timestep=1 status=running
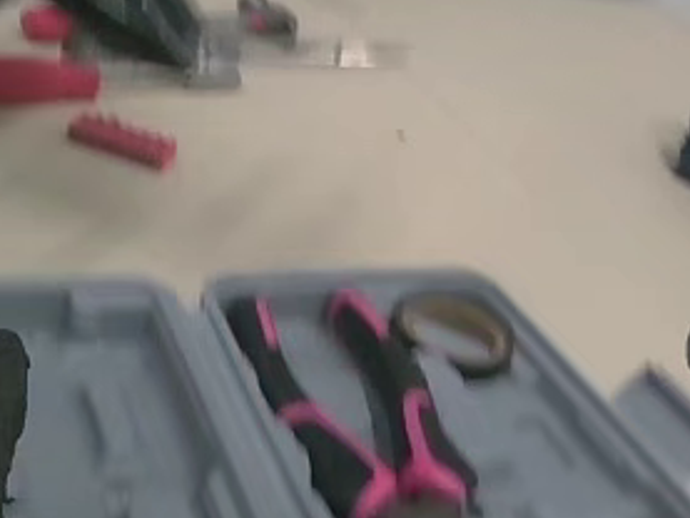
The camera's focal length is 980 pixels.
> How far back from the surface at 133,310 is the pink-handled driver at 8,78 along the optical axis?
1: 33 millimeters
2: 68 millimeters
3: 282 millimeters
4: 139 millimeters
4
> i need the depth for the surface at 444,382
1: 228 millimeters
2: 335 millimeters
2
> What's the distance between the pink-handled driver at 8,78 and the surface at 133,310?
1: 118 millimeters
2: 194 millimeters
2
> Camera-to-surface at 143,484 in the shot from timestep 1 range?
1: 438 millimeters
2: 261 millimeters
2
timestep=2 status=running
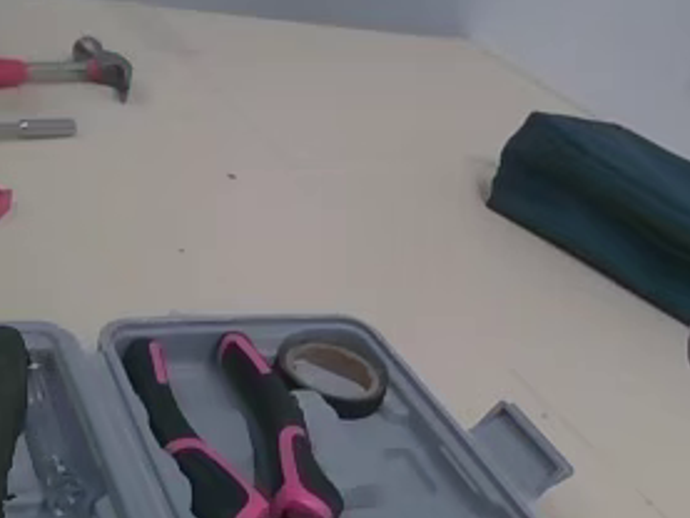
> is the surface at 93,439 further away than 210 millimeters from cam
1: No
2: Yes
2
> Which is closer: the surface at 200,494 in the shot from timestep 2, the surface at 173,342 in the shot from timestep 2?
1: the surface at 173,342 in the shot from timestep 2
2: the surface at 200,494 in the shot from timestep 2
2
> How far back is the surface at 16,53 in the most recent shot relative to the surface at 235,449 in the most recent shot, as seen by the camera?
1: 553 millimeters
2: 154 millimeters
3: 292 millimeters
3
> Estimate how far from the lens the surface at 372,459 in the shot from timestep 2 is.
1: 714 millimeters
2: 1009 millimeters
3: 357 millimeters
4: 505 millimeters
3
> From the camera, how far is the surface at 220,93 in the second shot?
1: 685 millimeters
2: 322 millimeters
1
